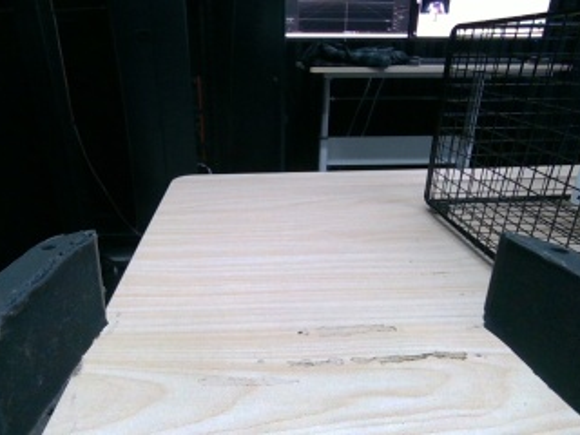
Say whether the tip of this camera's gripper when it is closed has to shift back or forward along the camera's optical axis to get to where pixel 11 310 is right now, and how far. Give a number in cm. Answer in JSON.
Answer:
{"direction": "back", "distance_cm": 6.1}

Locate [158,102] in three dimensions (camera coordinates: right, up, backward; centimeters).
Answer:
(-48.5, 42.4, -141.4)

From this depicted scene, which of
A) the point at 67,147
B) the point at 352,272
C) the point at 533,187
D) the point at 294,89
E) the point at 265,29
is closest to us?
the point at 352,272

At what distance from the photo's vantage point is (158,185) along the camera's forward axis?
5.031 feet

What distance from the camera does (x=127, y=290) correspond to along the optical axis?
26.0 centimetres

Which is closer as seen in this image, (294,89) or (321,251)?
(321,251)

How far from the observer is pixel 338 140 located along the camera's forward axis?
198.2cm

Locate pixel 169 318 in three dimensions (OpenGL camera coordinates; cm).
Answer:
(-7.4, -6.2, -23.6)

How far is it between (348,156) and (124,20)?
117.2 centimetres

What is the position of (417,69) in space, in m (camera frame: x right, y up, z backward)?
(0.479, 0.558, -1.522)

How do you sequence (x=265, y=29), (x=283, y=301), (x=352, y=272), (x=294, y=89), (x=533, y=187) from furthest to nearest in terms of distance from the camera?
(x=294, y=89) → (x=265, y=29) → (x=533, y=187) → (x=352, y=272) → (x=283, y=301)

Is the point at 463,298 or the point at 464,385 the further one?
the point at 463,298

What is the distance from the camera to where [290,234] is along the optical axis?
34.7 centimetres

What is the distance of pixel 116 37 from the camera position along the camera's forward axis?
1301 mm

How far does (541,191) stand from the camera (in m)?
0.464

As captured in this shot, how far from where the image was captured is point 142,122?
1.425 meters

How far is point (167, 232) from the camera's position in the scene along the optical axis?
1.134 ft

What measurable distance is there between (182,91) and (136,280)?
129.0 centimetres

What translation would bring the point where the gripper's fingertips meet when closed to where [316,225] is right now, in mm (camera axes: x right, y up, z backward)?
(23, 0, -253)

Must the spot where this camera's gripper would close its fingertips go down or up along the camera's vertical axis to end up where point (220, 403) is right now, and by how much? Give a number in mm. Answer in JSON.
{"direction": "down", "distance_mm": 79}

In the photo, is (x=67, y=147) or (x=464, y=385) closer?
(x=464, y=385)

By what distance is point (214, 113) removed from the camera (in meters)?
1.635

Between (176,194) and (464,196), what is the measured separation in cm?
31.6

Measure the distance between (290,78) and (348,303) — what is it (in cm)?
165.5

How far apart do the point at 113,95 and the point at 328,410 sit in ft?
4.780

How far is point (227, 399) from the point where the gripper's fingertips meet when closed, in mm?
108

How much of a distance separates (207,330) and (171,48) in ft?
4.473
